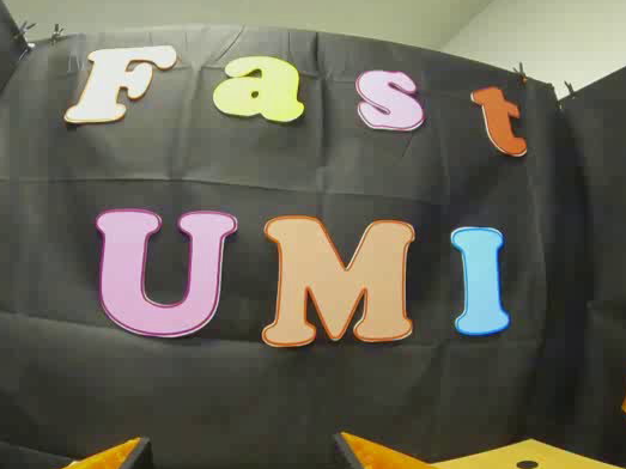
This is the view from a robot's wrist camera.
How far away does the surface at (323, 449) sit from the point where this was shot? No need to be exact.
27 in

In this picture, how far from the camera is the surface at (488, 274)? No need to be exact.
33 in

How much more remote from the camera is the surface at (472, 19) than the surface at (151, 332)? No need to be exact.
49 in

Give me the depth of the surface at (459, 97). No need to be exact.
40 in

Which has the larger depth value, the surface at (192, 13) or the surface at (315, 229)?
the surface at (192, 13)

